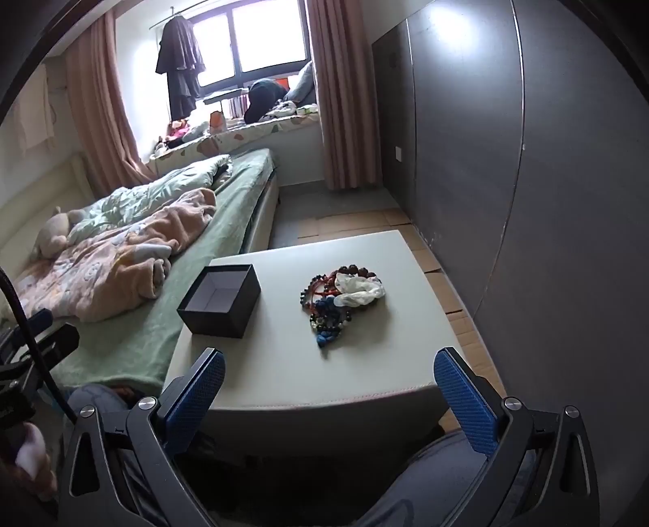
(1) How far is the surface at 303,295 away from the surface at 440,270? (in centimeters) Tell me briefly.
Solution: 84.9 centimeters or so.
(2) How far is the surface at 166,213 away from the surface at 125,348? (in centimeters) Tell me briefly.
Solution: 44.6 centimeters or so.
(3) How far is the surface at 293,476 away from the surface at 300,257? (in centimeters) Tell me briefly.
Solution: 56.9 centimeters or so.
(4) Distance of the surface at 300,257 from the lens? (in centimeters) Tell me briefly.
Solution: About 50.7 centimeters.
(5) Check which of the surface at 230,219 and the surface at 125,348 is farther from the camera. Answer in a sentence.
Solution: The farther one is the surface at 230,219.
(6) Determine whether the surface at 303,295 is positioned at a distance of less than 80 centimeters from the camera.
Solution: yes
